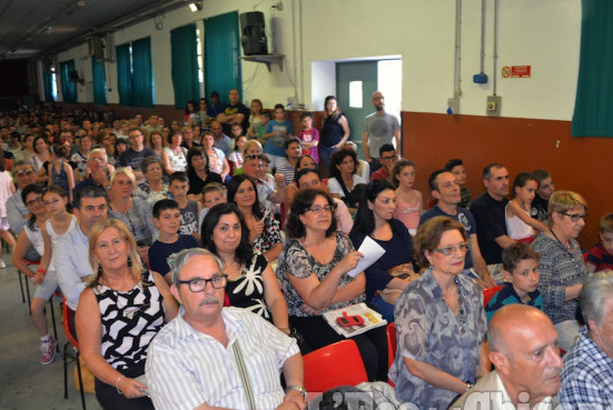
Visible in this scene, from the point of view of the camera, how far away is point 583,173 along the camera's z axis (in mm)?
5680

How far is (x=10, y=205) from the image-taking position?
544cm

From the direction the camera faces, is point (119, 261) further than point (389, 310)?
No

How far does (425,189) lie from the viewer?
7.82m

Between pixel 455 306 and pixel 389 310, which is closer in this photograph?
pixel 455 306

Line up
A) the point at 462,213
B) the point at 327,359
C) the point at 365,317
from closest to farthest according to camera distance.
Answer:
the point at 327,359 < the point at 365,317 < the point at 462,213

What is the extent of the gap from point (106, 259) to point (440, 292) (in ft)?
5.42

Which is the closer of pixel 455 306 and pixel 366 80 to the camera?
pixel 455 306

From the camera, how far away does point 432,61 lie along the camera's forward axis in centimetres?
719

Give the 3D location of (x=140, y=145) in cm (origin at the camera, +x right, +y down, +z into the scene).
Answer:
(-226, -82, 762)

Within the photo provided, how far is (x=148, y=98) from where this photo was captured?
658 inches

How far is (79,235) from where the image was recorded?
3.62 m

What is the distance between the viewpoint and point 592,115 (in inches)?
216

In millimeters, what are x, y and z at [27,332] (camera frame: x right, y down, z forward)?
(-2387, 1095, 4792)

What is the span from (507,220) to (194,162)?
3.50 metres

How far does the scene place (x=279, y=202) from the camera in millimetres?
5928

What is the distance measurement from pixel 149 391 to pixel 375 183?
2.13m

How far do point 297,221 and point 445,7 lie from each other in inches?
182

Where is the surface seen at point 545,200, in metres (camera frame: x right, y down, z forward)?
(2.26, -0.04, 5.18)

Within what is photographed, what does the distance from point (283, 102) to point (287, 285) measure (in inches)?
293

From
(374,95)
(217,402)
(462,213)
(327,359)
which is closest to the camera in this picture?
(217,402)

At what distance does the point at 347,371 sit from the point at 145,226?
9.48ft

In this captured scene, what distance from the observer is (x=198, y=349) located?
2.17 m
